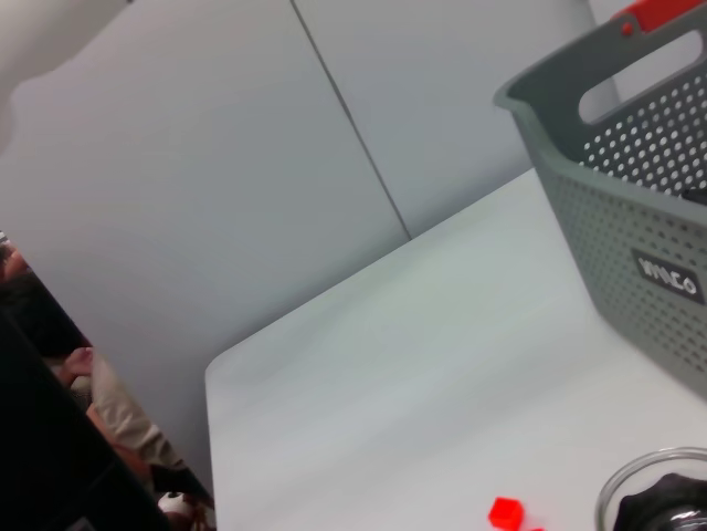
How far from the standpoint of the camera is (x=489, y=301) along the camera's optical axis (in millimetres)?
624

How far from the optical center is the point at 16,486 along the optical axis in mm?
636

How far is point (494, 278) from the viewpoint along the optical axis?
655 millimetres

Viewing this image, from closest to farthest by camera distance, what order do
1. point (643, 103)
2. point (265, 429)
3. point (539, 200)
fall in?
1. point (643, 103)
2. point (265, 429)
3. point (539, 200)

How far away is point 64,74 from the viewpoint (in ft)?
2.231

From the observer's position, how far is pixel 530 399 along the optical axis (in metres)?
0.491

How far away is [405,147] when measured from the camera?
820 millimetres

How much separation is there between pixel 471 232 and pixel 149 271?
0.371 m

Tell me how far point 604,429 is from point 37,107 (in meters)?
0.606

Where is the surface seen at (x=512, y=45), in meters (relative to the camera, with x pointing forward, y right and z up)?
(0.809, 0.182, 0.266)

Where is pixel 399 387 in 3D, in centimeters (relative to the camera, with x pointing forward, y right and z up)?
(57.8, 3.3, -10.4)

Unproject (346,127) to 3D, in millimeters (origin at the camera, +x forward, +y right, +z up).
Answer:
(788, -17, 164)

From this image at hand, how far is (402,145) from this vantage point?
2.683ft

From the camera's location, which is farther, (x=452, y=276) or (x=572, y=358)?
(x=452, y=276)

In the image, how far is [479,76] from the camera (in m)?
0.814

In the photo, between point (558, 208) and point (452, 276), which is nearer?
point (558, 208)

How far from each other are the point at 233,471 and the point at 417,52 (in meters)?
0.501

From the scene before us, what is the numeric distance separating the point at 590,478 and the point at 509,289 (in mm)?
240

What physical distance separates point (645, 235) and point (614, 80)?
0.538 m

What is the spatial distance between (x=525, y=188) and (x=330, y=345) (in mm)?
301

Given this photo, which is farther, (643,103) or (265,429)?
(265,429)

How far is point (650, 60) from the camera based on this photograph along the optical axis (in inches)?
29.64

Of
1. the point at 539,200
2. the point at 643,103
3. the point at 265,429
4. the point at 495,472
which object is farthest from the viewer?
the point at 539,200
